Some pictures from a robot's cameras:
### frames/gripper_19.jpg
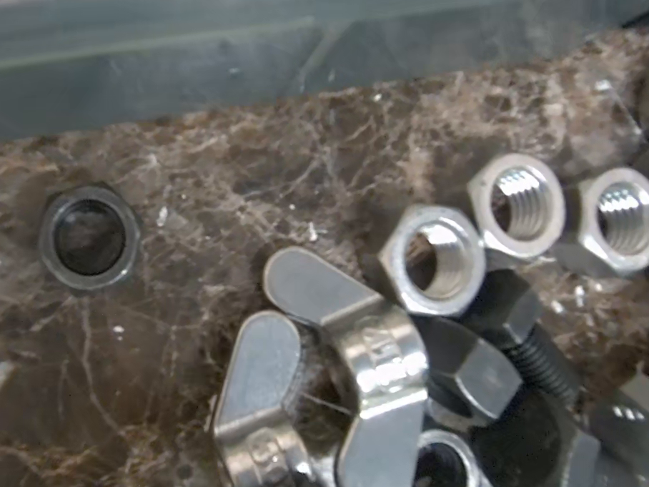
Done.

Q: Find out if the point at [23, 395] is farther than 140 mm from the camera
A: no
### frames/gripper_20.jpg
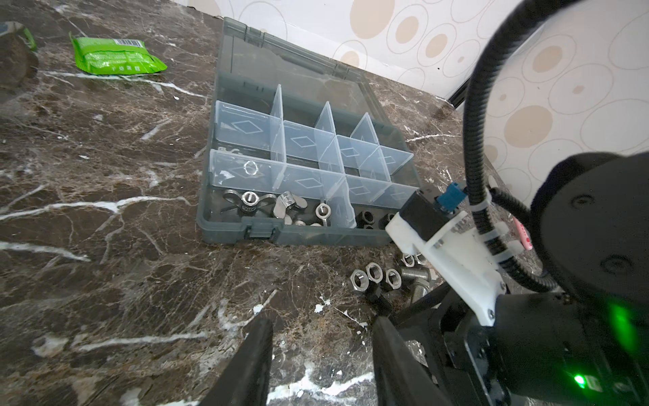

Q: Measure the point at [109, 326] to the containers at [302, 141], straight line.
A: 249 mm
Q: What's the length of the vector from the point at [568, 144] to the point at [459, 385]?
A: 707 mm
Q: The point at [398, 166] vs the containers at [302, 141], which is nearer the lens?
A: the containers at [302, 141]
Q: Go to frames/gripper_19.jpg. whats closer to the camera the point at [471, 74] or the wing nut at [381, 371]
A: the wing nut at [381, 371]
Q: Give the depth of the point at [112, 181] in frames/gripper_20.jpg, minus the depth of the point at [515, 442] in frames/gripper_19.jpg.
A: 96 mm
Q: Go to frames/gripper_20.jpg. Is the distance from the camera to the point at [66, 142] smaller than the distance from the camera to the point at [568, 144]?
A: yes
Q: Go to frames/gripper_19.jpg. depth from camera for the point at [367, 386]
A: 105 mm
